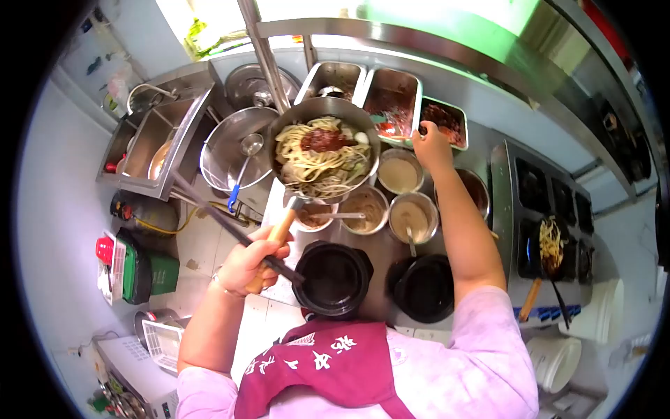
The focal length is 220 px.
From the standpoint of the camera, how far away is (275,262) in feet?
0.89

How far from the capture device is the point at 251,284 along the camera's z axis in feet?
0.85

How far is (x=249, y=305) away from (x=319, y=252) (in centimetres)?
117.3

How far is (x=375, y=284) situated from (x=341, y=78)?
761 mm

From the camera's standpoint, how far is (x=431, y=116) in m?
0.60

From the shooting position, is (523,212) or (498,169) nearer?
(523,212)

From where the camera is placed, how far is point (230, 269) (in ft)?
0.83

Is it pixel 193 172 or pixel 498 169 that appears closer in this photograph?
pixel 498 169

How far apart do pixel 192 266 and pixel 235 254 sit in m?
1.65

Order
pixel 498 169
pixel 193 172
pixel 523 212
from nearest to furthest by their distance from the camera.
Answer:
pixel 523 212 < pixel 498 169 < pixel 193 172

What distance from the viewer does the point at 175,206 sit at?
51.96 inches

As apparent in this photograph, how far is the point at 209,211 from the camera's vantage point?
0.26 metres

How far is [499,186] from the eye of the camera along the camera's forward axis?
1.972ft

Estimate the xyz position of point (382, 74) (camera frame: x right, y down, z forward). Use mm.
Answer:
(126, -511, 632)

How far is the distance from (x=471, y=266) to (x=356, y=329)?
0.685 feet

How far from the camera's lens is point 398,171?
616 millimetres

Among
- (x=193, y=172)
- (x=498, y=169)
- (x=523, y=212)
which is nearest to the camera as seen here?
(x=523, y=212)

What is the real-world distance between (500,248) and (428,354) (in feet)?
1.66

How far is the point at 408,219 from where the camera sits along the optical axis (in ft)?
2.00

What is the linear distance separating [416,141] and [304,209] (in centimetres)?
36.4

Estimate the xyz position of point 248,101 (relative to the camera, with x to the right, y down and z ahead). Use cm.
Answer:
(-49.6, -58.8, 88.2)

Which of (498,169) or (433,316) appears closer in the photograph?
(433,316)

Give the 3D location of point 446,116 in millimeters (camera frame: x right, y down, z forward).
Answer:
(337, -344, 613)
